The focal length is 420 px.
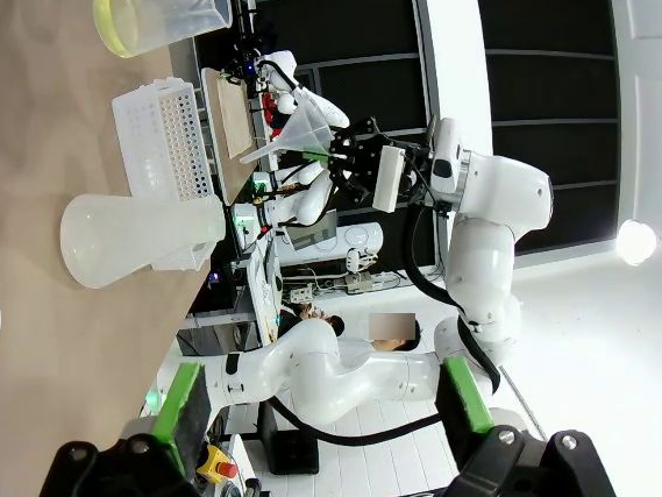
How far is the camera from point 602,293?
4.150m

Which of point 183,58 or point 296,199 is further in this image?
point 183,58

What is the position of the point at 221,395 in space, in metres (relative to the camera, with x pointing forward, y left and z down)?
(0.816, 0.226, 0.304)

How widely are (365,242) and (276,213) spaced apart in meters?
1.568

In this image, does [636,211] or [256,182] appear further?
[636,211]

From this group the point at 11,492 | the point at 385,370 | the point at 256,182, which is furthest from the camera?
the point at 256,182

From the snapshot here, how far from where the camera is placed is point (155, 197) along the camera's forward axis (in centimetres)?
56.3

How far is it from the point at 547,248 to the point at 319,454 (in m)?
3.925

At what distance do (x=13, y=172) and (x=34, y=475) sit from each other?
26.4cm

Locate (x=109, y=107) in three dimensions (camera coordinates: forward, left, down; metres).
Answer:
(0.510, 0.308, -0.198)

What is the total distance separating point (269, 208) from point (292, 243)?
1.400 m

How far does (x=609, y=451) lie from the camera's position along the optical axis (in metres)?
2.384

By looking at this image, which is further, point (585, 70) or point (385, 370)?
point (585, 70)

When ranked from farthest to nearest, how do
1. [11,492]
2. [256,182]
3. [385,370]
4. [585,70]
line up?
[585,70] → [256,182] → [385,370] → [11,492]

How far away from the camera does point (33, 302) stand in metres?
0.310

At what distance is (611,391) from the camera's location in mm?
2891

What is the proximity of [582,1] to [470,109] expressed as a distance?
2079 millimetres

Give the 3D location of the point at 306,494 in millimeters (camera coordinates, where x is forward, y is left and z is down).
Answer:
(2695, 173, 1780)

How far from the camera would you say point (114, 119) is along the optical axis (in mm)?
523

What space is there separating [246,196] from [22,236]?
214.5cm

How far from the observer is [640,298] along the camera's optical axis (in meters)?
3.880

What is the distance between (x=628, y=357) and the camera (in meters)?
3.165

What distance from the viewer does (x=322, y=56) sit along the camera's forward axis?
4284 mm
